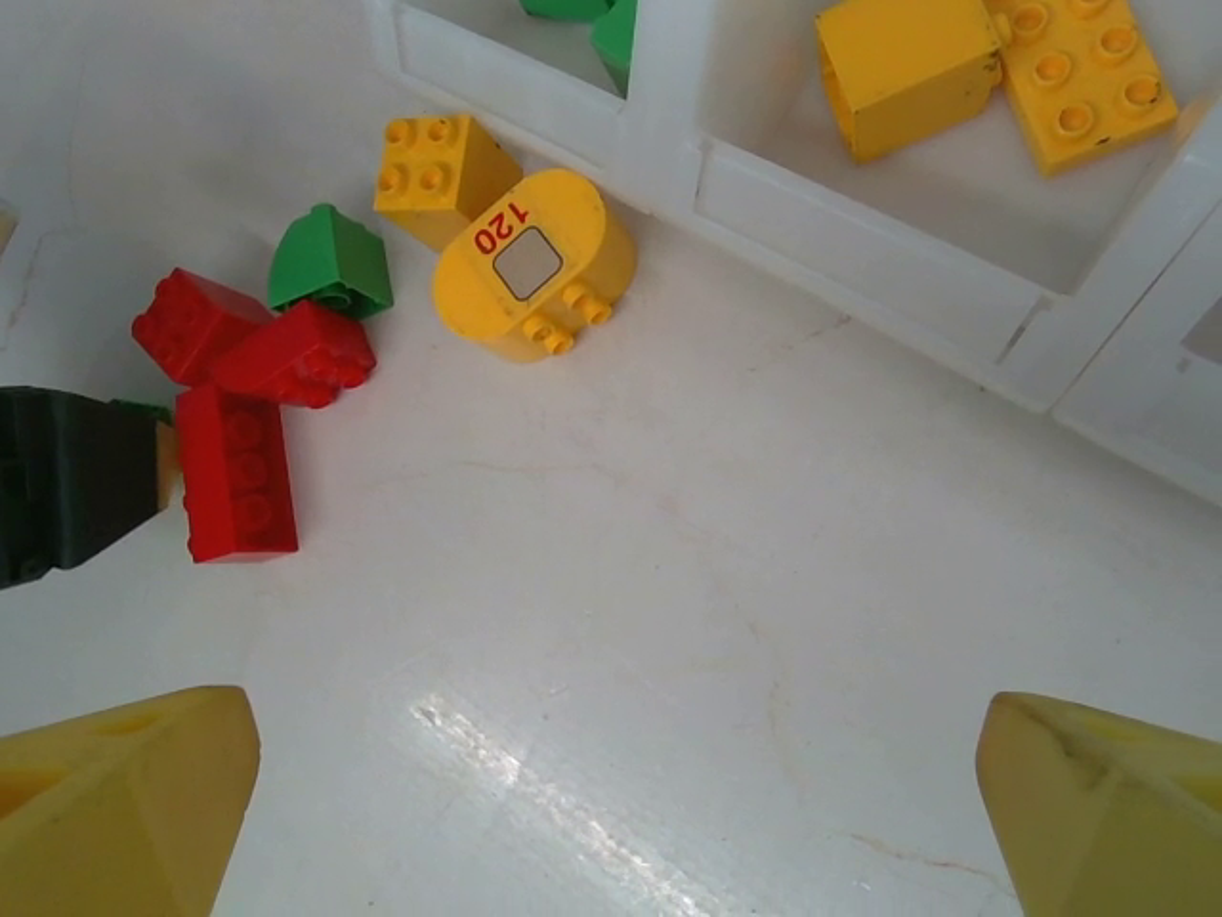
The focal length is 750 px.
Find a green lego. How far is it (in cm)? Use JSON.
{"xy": [329, 262], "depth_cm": 25.5}
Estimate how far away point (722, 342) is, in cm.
23.8
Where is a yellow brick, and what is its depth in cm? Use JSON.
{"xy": [443, 172], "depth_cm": 23.2}
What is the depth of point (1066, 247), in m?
0.20
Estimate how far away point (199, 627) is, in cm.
29.8
